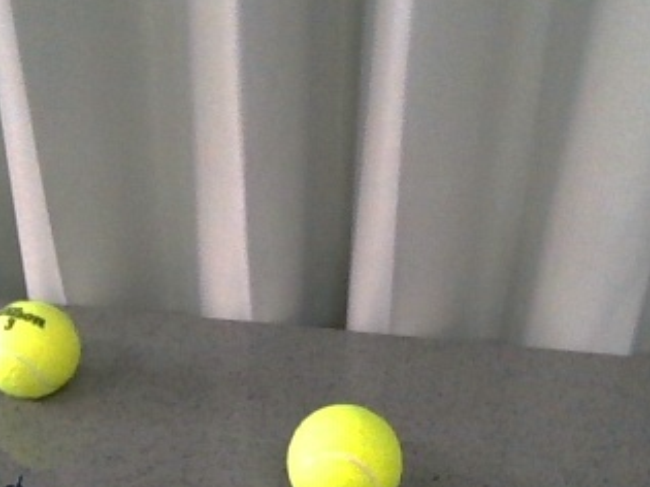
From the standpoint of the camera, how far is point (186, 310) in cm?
72.4

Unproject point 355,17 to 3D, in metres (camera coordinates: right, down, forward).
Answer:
(0.021, -0.158, 0.600)

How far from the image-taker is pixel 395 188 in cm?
62.2

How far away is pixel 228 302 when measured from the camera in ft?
2.28

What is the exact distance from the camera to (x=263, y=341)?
662 millimetres

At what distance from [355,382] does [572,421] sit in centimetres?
15.8

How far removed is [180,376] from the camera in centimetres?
61.0

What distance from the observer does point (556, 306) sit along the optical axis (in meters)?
0.68

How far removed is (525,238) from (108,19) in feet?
1.18

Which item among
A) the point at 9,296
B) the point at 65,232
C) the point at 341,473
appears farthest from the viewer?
the point at 9,296

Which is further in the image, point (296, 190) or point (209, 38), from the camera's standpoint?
point (296, 190)

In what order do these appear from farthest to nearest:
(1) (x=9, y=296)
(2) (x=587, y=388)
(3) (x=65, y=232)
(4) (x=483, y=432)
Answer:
(1) (x=9, y=296) > (3) (x=65, y=232) > (2) (x=587, y=388) > (4) (x=483, y=432)

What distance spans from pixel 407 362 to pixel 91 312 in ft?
0.88

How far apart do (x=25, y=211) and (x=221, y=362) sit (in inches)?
8.02

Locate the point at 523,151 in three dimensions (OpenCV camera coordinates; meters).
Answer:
(0.149, -0.068, 0.635)

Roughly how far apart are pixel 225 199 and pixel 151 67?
114 millimetres

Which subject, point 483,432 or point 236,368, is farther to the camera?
point 236,368

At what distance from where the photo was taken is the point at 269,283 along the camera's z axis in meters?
0.68

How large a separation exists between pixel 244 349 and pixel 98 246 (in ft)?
0.52

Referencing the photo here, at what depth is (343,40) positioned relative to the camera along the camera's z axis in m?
0.61

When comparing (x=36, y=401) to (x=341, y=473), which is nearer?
(x=341, y=473)

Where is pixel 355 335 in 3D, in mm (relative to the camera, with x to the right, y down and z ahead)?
(25, 76, 676)

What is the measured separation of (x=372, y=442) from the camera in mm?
460
